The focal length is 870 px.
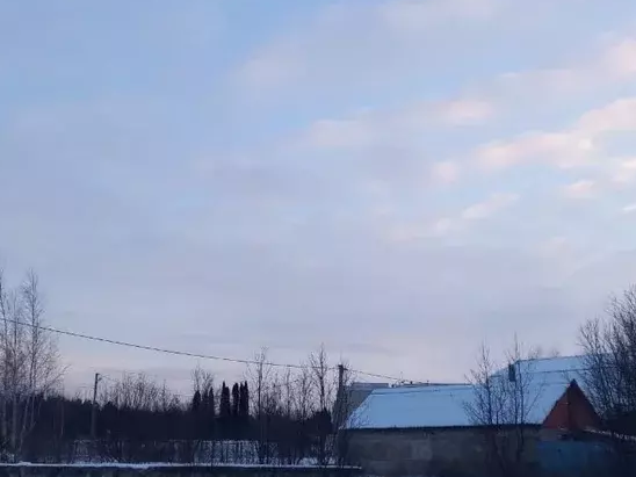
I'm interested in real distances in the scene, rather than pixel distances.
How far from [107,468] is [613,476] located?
14672 mm

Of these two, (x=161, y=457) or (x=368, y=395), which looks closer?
(x=161, y=457)

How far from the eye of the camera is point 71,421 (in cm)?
5758

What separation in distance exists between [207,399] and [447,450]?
934 inches

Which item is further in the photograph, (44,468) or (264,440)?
(264,440)

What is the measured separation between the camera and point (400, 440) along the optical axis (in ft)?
145

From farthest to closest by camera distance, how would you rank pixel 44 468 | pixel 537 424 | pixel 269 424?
pixel 269 424
pixel 537 424
pixel 44 468

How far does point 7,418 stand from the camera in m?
39.7

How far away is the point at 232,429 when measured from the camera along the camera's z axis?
62588 mm

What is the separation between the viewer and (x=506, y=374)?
41922mm

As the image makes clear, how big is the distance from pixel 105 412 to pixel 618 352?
1799 inches

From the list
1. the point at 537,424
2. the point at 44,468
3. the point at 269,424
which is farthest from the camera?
the point at 269,424

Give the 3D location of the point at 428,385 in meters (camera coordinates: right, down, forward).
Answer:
(6.36, 8.56, 50.46)

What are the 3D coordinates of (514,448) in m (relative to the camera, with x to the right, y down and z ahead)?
(8.50, 9.16, 38.08)

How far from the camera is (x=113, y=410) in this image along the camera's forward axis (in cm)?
5618

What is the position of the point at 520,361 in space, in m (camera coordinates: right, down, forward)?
(9.90, 6.10, 43.42)

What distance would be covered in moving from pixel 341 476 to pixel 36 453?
14.7 metres

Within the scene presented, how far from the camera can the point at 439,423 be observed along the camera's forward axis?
43572 mm

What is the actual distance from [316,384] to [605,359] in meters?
26.5

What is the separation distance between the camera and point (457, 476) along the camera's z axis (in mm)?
38603

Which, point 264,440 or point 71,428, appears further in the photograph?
point 71,428

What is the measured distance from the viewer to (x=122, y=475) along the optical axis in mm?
25338

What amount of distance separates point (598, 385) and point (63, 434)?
3383 centimetres
